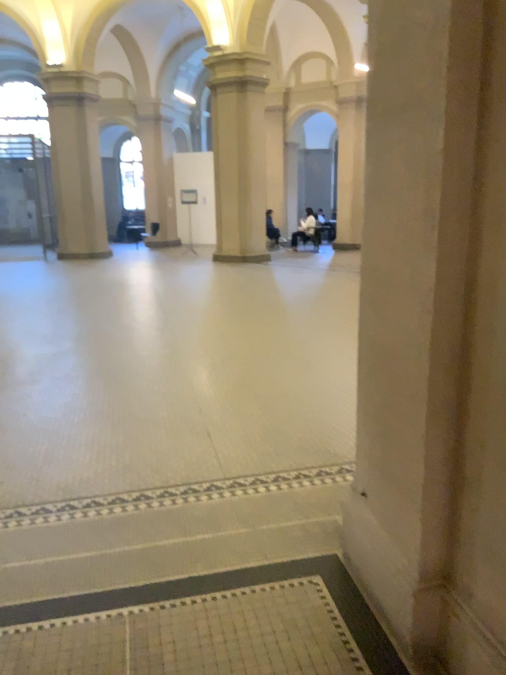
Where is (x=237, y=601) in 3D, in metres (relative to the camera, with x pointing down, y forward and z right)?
(1.04, 2.17, -0.06)

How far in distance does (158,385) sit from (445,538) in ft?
10.5

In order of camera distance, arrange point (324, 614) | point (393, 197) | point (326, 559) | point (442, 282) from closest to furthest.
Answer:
point (442, 282) < point (393, 197) < point (324, 614) < point (326, 559)

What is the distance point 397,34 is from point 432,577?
1746 millimetres

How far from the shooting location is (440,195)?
5.22ft

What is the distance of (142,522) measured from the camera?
8.96 feet

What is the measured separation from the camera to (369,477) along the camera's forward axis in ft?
7.25

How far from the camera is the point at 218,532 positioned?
264 cm

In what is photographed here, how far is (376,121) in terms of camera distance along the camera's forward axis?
75.0 inches

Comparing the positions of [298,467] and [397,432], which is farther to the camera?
[298,467]

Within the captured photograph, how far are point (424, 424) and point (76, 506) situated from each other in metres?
1.91

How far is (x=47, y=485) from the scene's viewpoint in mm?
3096

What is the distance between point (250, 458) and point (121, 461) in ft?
2.52

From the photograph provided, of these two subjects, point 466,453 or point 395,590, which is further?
point 395,590

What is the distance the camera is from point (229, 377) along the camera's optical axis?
4.87 m

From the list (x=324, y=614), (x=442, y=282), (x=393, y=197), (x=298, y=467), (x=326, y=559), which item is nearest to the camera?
(x=442, y=282)

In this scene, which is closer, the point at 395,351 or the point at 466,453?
the point at 466,453

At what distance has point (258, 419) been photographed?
13.0 feet

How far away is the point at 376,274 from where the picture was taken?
1974 millimetres

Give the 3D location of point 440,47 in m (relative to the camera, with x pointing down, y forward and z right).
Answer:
(-0.77, 1.54, 0.51)

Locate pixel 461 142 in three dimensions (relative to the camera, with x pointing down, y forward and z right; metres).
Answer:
(-0.52, 1.56, 0.58)

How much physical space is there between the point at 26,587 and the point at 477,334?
1961mm

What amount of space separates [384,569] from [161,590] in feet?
2.89
